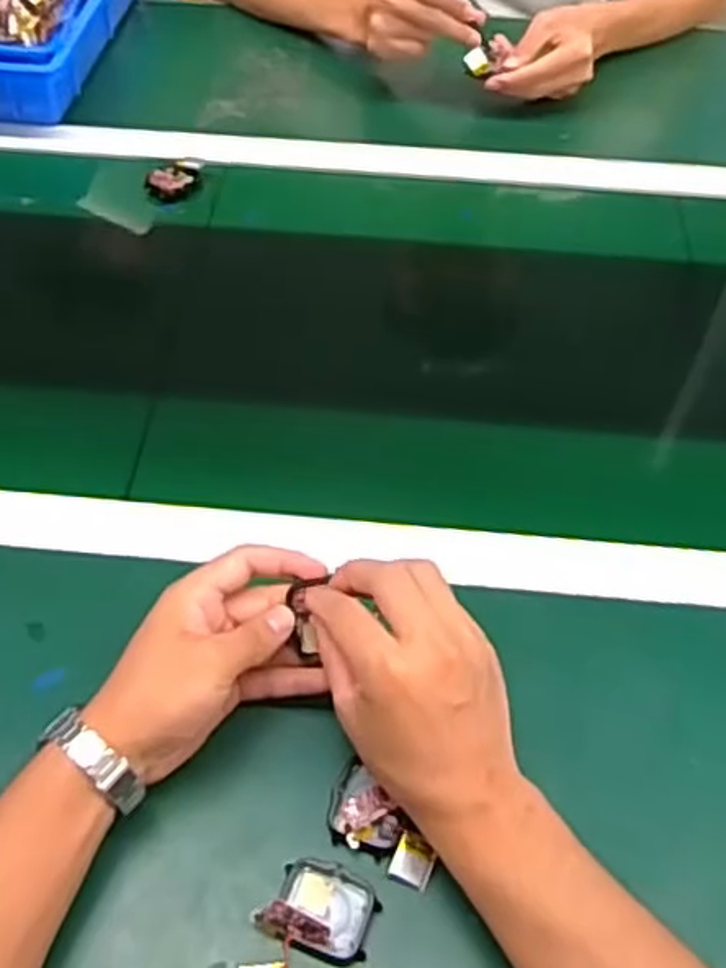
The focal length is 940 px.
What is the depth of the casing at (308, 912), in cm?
44.8
